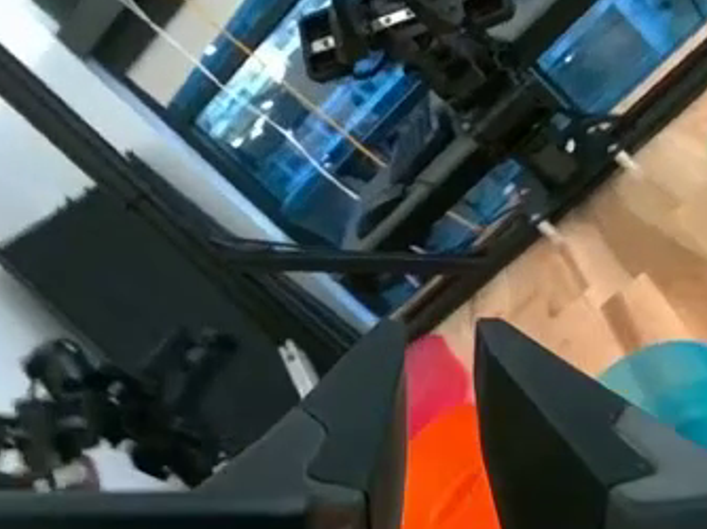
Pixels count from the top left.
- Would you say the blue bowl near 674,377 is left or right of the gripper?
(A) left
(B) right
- (B) right
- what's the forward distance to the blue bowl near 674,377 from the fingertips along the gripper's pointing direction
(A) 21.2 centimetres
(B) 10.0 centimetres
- (A) 21.2 centimetres
